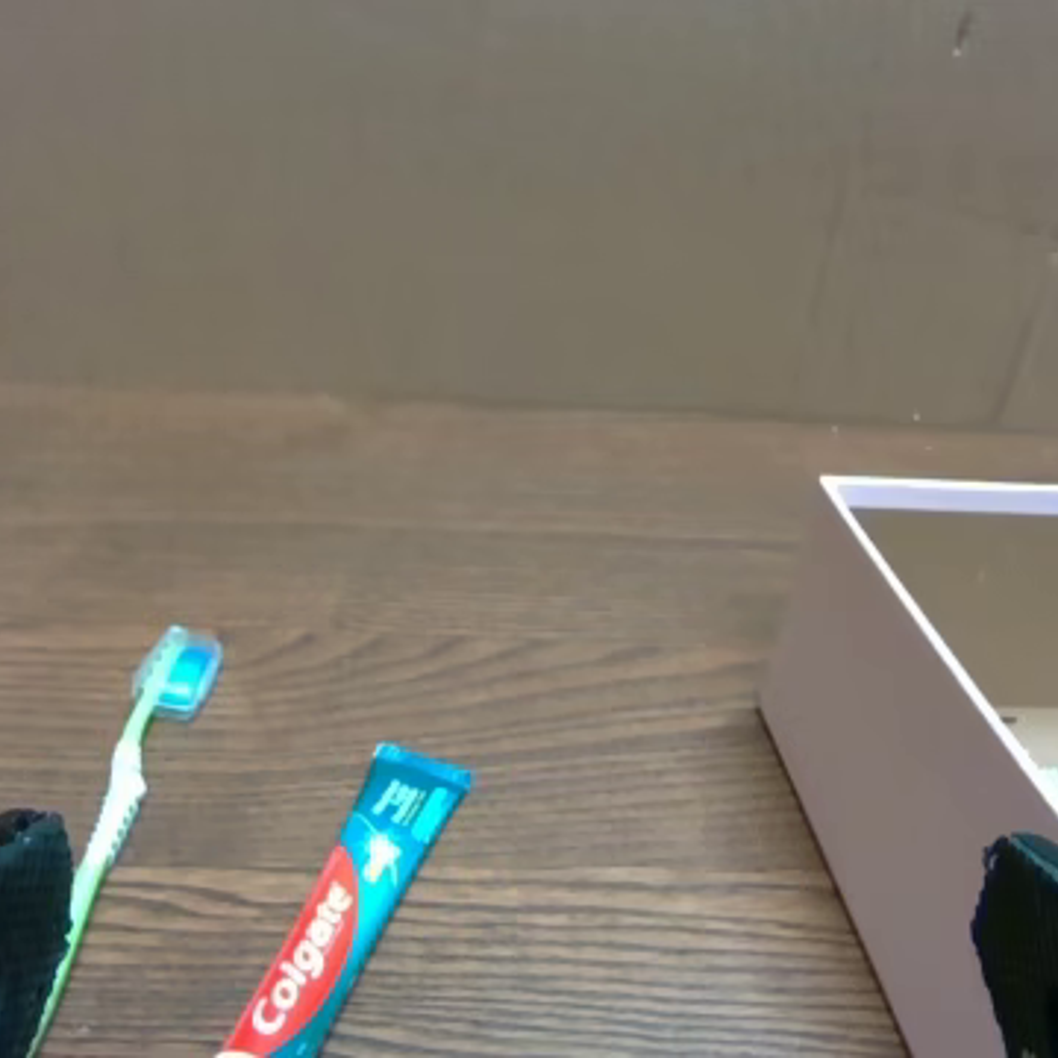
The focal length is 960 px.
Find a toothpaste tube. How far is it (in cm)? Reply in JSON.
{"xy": [415, 789], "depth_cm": 31.5}
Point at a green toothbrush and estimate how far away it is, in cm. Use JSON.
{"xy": [180, 665], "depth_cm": 35.8}
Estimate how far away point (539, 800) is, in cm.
32.7
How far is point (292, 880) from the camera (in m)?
0.290
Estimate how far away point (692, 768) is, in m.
0.346
